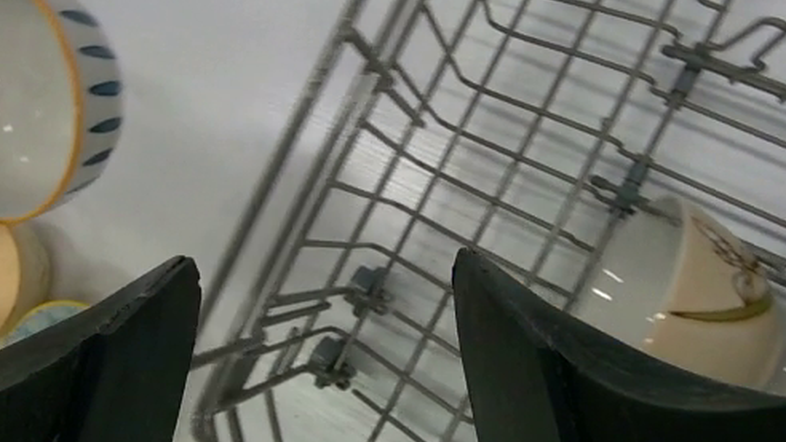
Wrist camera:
The left-right offset of the held bowl at (x=2, y=99) with respect to the end effector is 164 mm left.
In the gripper's forward direction, the gap from the tips to the held bowl at (x=2, y=99) measures 150 mm.
